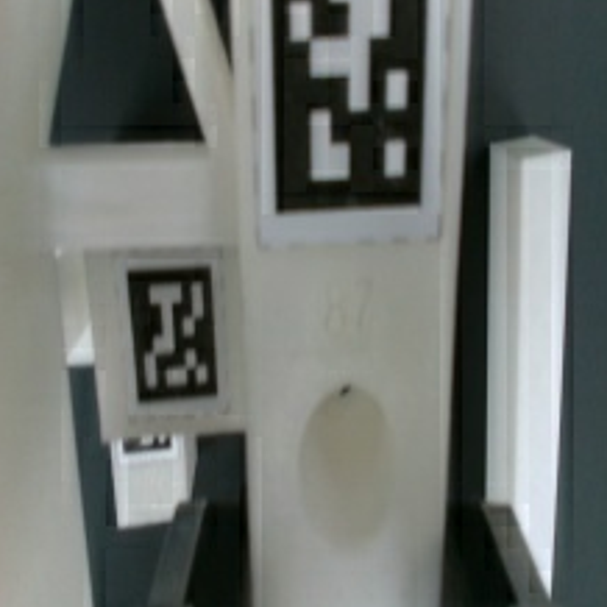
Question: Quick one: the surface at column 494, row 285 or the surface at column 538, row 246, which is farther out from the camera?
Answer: The surface at column 494, row 285

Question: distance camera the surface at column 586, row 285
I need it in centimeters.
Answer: 22.1 cm

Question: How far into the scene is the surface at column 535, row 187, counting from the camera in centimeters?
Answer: 17.8 cm

